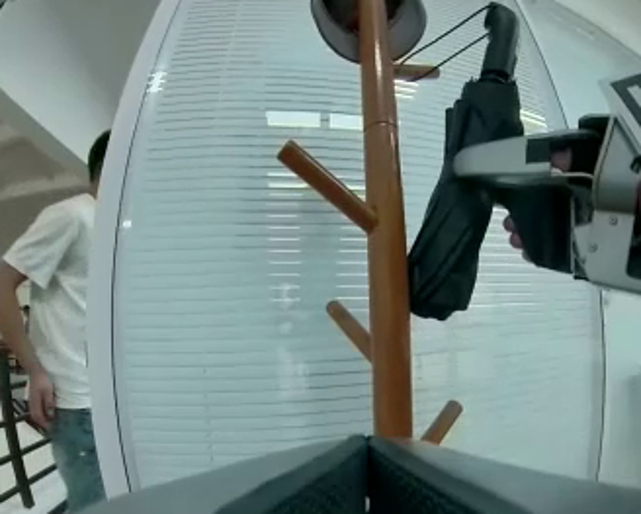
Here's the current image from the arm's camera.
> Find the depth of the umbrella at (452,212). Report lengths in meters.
It's about 0.230 meters away.
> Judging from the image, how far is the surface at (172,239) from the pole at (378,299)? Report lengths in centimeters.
Just about 43.7 centimeters.
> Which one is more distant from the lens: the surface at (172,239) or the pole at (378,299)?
The more distant is the surface at (172,239).
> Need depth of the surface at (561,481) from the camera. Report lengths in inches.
1.9 inches from the camera.
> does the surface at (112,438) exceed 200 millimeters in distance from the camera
Yep.
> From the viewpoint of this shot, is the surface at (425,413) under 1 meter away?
Yep.
